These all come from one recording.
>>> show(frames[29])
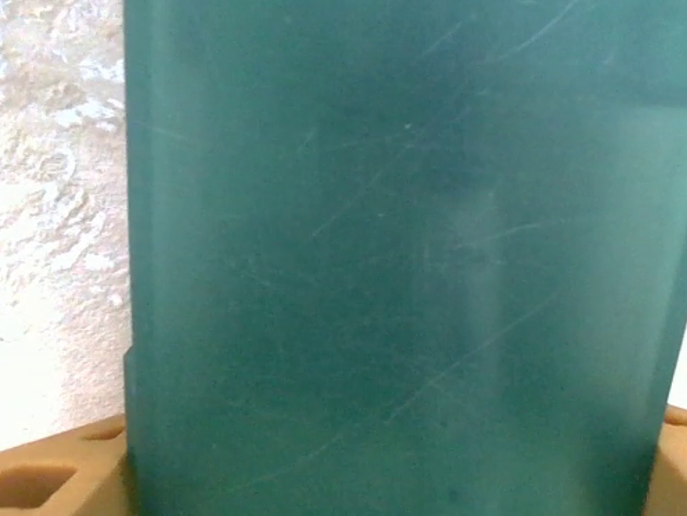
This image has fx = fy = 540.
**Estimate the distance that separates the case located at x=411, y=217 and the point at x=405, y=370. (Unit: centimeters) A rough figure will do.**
2 cm

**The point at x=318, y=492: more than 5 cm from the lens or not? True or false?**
true

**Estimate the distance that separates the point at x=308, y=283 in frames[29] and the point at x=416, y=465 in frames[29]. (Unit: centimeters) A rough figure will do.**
3 cm

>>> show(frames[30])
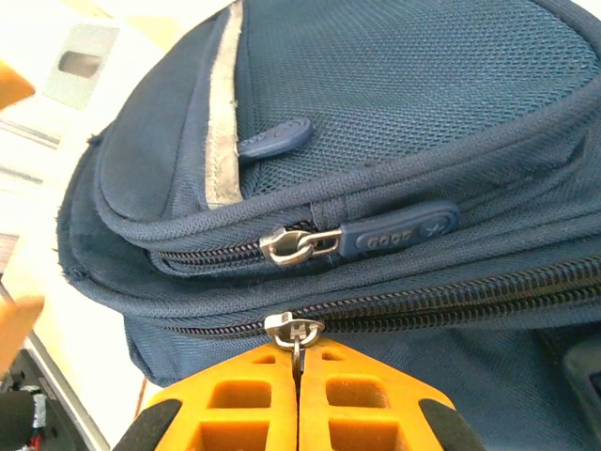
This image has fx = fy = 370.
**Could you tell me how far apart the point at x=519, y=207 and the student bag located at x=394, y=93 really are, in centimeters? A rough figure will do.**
5 cm

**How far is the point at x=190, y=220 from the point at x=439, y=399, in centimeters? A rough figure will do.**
7 cm

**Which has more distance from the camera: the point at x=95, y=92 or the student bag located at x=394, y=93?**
the point at x=95, y=92

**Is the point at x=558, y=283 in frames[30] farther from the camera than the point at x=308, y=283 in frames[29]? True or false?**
true

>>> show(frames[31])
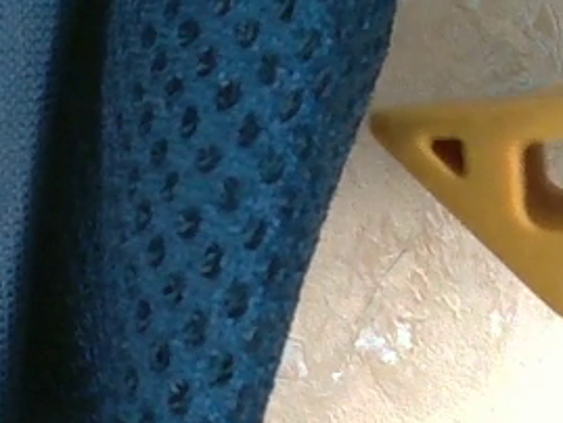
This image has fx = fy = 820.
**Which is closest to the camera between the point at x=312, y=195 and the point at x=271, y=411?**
the point at x=312, y=195

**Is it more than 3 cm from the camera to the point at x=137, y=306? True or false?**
true

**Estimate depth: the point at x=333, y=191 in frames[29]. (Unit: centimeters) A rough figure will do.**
6 cm

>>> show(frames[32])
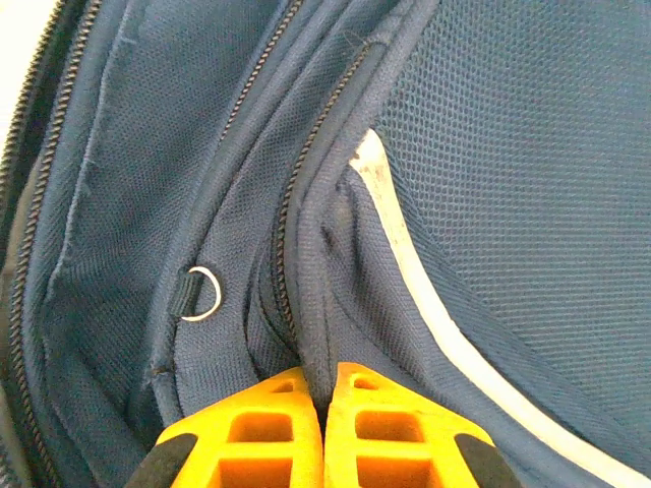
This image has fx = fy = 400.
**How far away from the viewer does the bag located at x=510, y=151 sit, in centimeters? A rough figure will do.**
11 cm

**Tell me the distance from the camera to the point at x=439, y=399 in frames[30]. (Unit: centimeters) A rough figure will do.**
6 cm

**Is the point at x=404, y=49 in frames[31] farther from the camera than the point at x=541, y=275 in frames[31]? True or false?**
true

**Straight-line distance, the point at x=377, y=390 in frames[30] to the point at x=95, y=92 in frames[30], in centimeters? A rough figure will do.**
48 cm

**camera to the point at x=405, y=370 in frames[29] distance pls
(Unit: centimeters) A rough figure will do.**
7 cm

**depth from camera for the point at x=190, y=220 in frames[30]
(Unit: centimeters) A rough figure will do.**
10 cm

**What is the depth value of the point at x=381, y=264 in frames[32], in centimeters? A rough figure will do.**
10 cm

